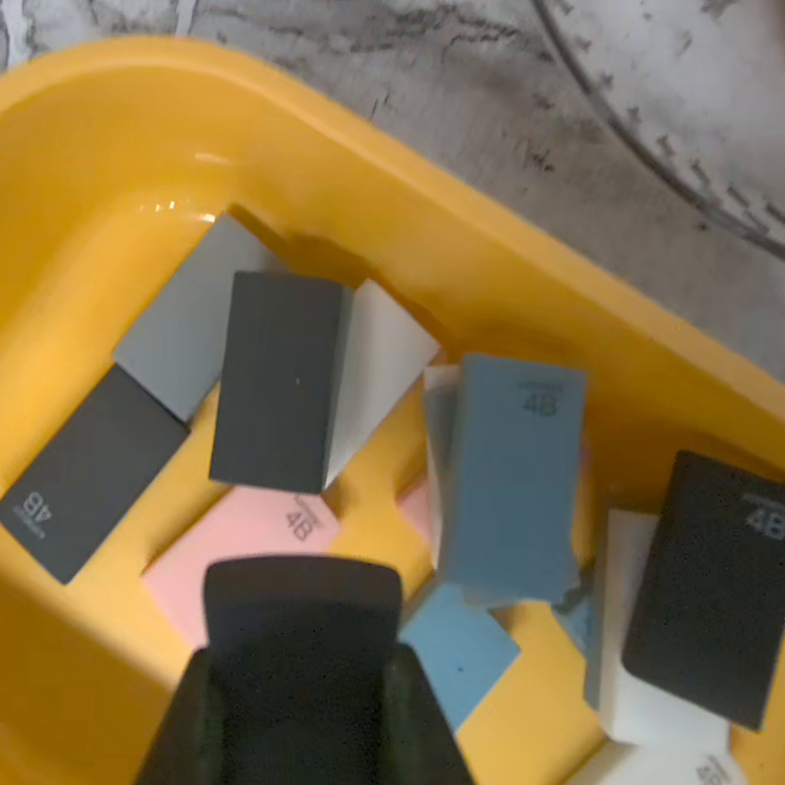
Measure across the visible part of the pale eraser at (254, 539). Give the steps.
True size ≈ 4.3 cm
Edges: (162, 610), (310, 496)
Size in the image = sqrt((310 - 162)^2 + (610 - 496)^2) = 187 px
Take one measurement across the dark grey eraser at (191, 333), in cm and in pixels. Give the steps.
True size ≈ 4.5 cm
Edges: (148, 390), (260, 242)
Size in the image = sqrt((260 - 148)^2 + (390 - 242)^2) = 186 px
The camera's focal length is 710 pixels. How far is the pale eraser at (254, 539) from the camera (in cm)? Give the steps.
Depth = focal length * true size / size in the image = 710 * 4.3 / 187 = 16.3 cm
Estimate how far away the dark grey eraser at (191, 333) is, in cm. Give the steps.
Depth = focal length * true size / size in the image = 710 * 4.5 / 186 = 17.2 cm
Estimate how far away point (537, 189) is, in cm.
20.1
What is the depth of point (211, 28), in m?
0.204
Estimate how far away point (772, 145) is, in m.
0.196
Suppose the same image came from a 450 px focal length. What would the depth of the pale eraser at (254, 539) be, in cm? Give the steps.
Depth = focal length * true size / size in the image = 450 * 4.3 / 187 = 10.3 cm
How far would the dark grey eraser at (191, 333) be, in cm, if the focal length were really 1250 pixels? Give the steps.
Depth = focal length * true size / size in the image = 1250 * 4.5 / 186 = 30.2 cm
